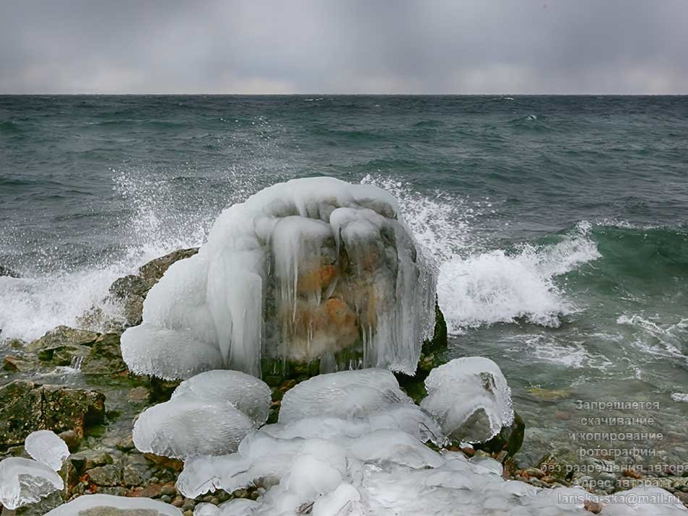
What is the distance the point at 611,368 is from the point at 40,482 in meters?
6.47

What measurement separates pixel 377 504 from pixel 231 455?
1326 mm

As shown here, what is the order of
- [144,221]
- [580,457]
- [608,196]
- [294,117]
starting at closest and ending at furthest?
[580,457] → [144,221] → [608,196] → [294,117]

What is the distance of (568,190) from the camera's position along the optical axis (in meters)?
19.0

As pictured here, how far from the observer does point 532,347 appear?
802cm

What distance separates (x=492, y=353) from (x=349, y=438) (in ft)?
12.0

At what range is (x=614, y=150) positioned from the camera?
1068 inches

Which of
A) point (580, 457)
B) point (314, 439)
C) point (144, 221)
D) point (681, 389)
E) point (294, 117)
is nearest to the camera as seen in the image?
point (314, 439)

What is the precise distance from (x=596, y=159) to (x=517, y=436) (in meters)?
22.1

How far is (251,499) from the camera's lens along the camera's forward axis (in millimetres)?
4135

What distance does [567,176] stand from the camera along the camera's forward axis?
21187mm

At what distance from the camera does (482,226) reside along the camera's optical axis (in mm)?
14345

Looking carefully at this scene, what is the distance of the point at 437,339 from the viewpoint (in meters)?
6.94

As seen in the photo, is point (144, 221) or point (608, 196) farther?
point (608, 196)

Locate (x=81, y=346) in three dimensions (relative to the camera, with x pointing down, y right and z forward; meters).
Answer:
(1.04, -3.09, 6.76)

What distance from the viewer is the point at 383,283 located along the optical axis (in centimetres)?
562

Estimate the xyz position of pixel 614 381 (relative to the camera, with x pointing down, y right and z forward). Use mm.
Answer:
(1495, 3270, 7035)

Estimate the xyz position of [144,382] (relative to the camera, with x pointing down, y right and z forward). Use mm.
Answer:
(1282, -2057, 5950)

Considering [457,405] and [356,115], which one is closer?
[457,405]

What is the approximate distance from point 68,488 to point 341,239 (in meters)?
3.05

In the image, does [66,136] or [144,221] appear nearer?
[144,221]

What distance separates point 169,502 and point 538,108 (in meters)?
60.1

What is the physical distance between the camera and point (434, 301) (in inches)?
246
